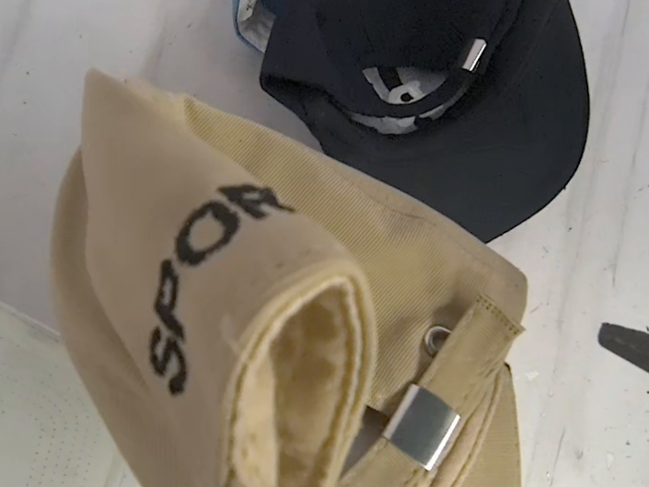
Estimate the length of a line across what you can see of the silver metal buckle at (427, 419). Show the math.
True size ≈ 2.1 cm
Opposite edges: (407, 456), (440, 397)
Size in pixels = √((440 - 407)² + (456 - 397)²) = 68 px
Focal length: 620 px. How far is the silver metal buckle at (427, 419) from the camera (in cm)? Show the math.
Distance from the camera = focal length · true size / size in pixels = 620 · 2.1 / 68 = 19.1 cm
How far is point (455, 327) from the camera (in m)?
0.214
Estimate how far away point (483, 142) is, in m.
0.397
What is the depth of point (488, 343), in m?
0.208
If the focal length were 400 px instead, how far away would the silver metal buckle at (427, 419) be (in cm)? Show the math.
Distance from the camera = focal length · true size / size in pixels = 400 · 2.1 / 68 = 12.4 cm
